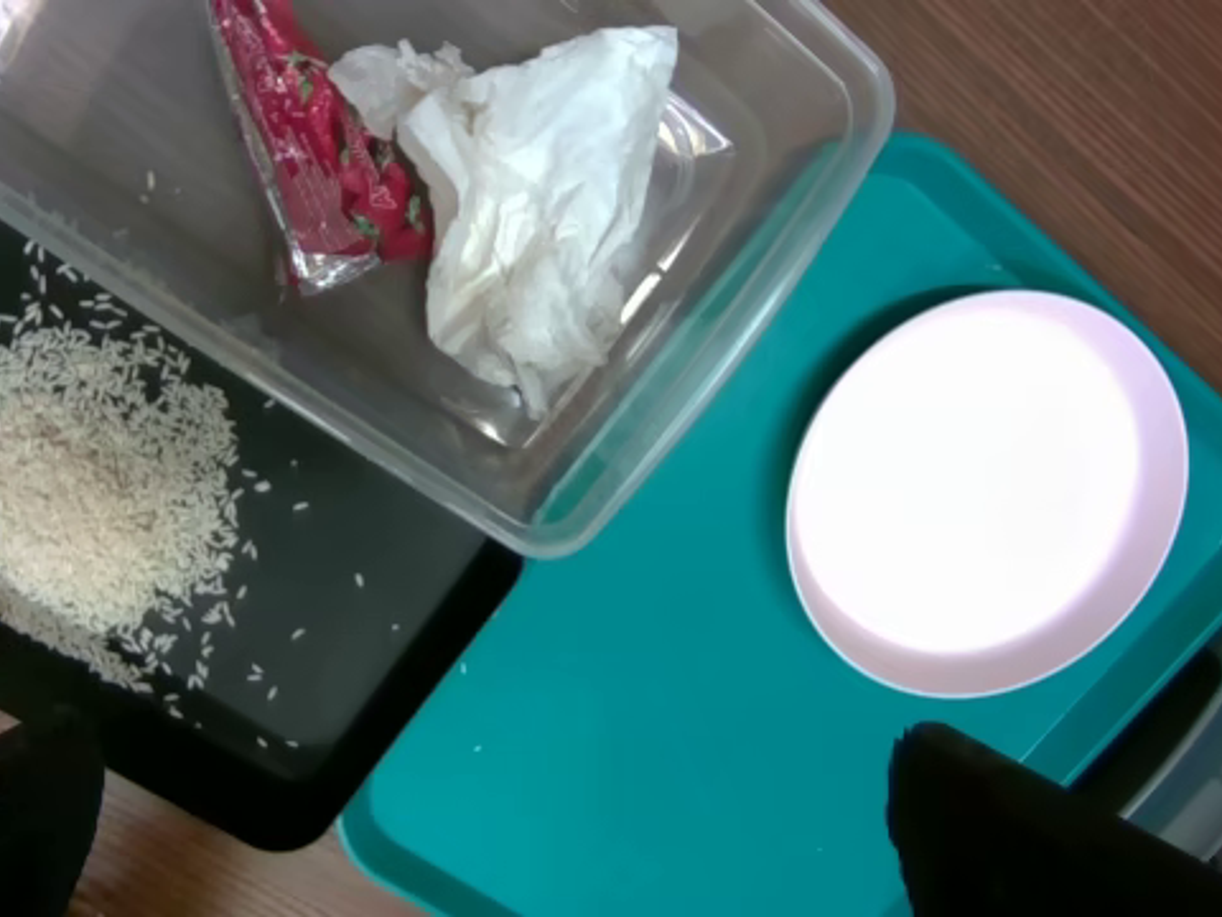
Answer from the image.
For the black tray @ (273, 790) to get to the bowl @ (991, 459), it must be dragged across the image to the right.
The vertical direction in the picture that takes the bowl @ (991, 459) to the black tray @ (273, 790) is down.
